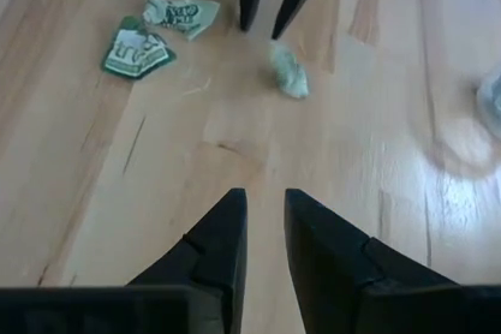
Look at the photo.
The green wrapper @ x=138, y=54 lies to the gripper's left.
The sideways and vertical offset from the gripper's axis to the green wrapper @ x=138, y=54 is 0.066 m left and 0.025 m up.
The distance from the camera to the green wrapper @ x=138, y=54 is 0.219 m.
